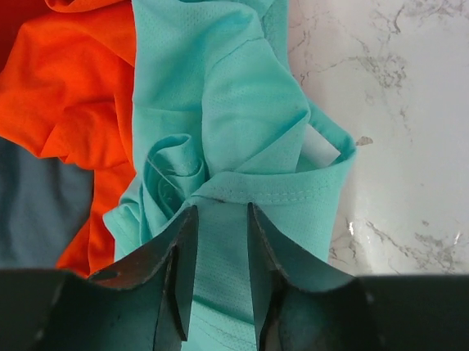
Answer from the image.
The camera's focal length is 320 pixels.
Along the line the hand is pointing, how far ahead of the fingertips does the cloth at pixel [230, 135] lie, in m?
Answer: 0.026 m
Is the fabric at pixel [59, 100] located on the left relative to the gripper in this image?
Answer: yes
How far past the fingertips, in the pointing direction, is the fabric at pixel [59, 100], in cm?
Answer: 11.8 cm
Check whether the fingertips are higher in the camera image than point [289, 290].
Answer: yes
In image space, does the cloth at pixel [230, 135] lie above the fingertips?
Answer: yes
